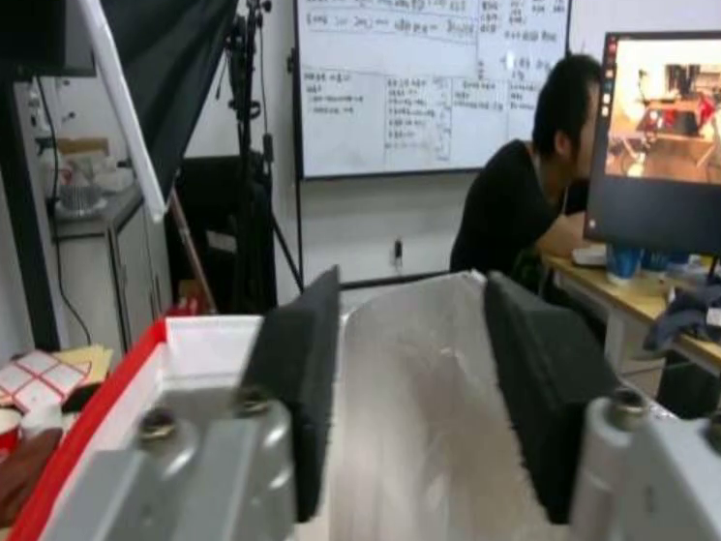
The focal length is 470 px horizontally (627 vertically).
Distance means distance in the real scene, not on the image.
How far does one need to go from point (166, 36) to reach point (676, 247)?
1183 mm

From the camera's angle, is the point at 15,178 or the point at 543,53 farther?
the point at 543,53

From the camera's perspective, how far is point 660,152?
1.02 m

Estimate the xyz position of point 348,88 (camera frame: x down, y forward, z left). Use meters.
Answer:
(-0.651, 2.253, 0.053)

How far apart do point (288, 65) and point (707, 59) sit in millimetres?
1686

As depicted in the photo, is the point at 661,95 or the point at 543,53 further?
the point at 543,53

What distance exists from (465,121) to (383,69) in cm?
47.9

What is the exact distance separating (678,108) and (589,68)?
0.37 metres

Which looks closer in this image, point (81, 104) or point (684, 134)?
point (684, 134)

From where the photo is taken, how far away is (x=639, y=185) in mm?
1046

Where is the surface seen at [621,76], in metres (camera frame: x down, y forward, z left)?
(-0.325, 1.032, -0.586)

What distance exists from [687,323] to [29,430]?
136.0 cm

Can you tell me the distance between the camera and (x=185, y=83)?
105.8 centimetres

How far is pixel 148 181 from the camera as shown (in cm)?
99.9

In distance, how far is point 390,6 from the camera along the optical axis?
2.21 meters

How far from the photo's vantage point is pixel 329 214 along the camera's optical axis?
255.2cm

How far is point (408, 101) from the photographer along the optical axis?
2.33 metres

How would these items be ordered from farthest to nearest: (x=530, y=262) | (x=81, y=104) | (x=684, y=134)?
1. (x=81, y=104)
2. (x=530, y=262)
3. (x=684, y=134)

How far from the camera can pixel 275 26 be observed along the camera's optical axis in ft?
7.32

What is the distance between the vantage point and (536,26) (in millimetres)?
2380

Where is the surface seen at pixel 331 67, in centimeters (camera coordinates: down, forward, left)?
(-71.4, 221.6, 13.3)

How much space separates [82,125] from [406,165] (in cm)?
149.8

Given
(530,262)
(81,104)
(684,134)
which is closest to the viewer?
(684,134)
